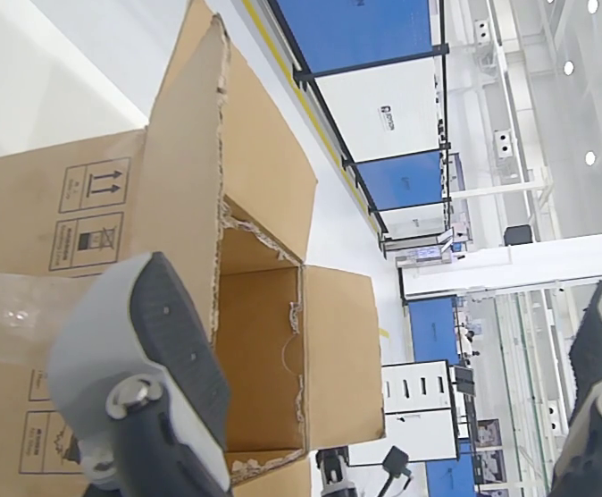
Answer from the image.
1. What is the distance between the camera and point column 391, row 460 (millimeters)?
Depth: 634 mm.
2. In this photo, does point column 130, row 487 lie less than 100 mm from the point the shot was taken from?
yep
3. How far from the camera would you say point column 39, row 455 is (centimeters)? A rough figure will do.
Its depth is about 25 cm.
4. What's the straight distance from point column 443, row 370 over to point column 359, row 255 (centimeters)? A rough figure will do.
Around 182 cm, point to point.
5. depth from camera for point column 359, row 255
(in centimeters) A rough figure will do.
About 456 cm.
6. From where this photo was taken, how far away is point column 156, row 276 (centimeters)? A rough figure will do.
11 cm, roughly.
